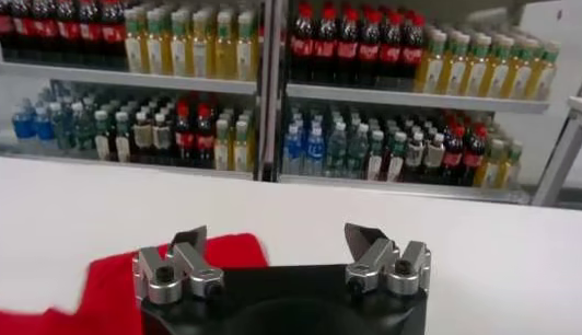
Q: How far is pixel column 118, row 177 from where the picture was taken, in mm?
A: Approximately 445 mm
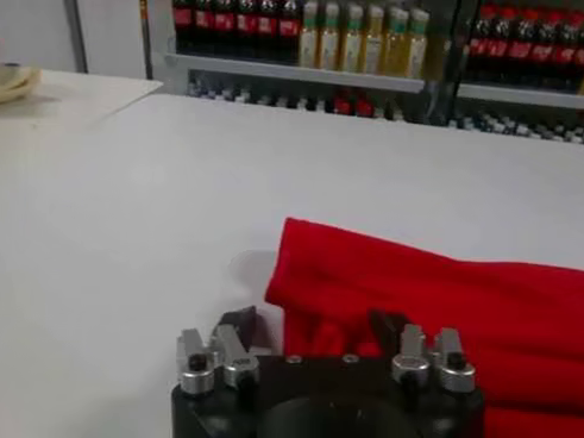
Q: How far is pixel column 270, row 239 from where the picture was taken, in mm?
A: Approximately 316 mm
